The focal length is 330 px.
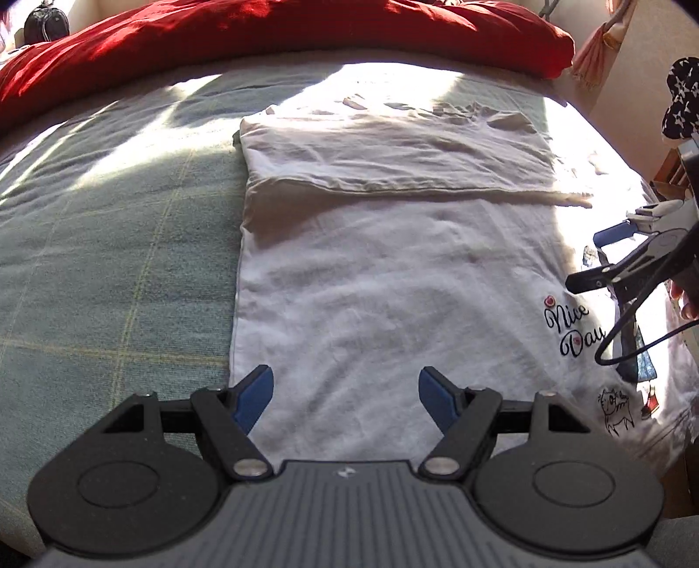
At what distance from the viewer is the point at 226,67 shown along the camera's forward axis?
0.458m

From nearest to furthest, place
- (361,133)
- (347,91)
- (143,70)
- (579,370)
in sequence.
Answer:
(579,370)
(361,133)
(347,91)
(143,70)

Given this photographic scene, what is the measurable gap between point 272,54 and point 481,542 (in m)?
0.700

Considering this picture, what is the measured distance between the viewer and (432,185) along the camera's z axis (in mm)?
271

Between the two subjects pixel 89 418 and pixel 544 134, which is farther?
pixel 544 134

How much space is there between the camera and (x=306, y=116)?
333 millimetres

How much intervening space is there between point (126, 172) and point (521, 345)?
16.56 inches

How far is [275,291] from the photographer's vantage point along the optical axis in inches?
8.58

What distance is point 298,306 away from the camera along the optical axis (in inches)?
8.40

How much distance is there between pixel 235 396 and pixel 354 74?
20.03 inches

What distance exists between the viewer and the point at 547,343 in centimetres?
21.0

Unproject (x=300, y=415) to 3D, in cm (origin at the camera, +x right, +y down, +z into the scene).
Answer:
(-2.6, 6.9, 17.8)

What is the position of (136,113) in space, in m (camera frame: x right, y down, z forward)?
(-0.331, -0.287, 0.376)

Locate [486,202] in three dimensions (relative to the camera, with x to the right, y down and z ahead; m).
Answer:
(0.130, -0.085, 0.272)

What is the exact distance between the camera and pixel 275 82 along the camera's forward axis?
0.410 metres

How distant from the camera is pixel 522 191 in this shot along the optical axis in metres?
0.284

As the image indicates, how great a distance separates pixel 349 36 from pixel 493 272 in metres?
0.562

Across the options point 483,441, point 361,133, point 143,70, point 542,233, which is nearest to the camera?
point 483,441

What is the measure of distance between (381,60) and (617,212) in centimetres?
47.0

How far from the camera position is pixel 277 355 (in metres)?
0.195

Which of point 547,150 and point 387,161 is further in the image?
point 547,150

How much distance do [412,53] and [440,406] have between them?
693mm
